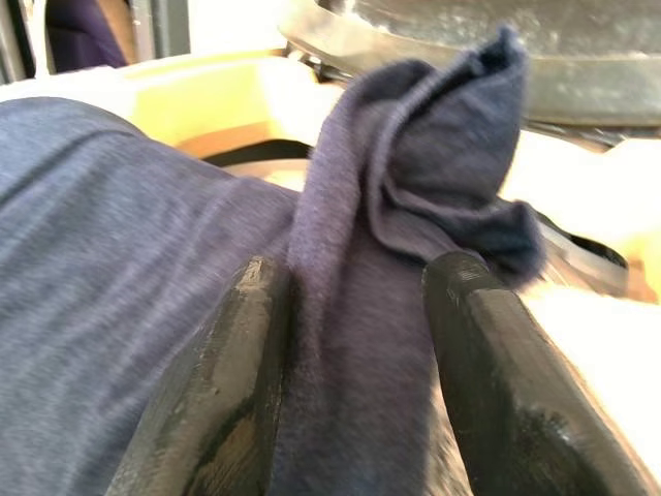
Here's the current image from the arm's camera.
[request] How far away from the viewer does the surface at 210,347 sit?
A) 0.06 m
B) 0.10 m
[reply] A
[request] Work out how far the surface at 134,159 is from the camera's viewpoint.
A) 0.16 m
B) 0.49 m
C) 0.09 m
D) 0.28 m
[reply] A
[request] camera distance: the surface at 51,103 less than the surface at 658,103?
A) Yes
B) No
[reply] A
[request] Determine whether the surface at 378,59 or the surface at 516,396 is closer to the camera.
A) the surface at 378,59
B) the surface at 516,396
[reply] B
